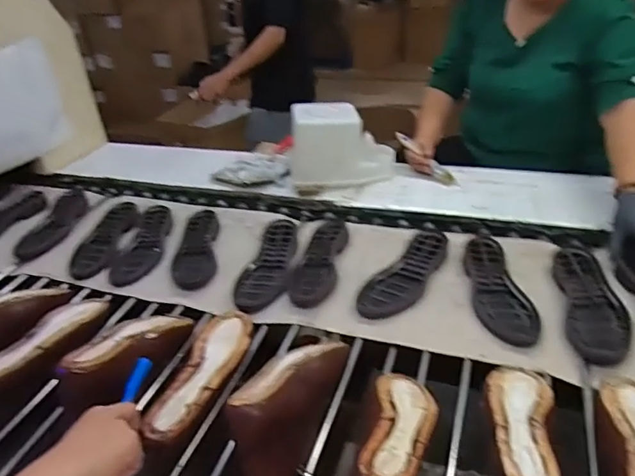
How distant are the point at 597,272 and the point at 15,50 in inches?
56.36

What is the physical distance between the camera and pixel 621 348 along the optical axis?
2.547ft

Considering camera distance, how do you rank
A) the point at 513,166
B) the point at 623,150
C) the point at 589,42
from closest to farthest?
the point at 623,150, the point at 589,42, the point at 513,166

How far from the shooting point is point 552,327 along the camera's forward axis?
838 millimetres

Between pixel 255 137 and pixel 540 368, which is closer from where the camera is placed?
pixel 540 368

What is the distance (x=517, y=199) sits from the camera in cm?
113.0

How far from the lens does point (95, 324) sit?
0.895 m

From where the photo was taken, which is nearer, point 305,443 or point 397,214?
point 305,443

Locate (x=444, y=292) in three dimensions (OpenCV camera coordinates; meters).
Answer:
(0.225, 0.097, 0.912)

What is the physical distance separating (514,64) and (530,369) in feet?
2.684

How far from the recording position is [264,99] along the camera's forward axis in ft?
7.150

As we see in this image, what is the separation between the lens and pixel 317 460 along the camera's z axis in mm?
677

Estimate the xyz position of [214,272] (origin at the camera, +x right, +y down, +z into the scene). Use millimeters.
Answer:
(-212, 70, 1055)

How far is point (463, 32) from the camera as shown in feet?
4.422

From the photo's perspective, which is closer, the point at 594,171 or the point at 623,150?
the point at 623,150

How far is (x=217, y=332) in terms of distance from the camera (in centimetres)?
79.4

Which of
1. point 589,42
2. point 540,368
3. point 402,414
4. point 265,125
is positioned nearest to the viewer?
point 402,414

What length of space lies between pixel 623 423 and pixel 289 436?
0.393 metres

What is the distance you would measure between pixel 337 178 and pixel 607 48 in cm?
65.6

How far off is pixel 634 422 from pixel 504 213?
0.555 m

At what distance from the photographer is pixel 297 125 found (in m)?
1.226

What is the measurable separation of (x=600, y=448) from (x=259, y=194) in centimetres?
90.4

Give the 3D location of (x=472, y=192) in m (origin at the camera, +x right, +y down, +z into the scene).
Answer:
(0.352, -0.104, 1.173)
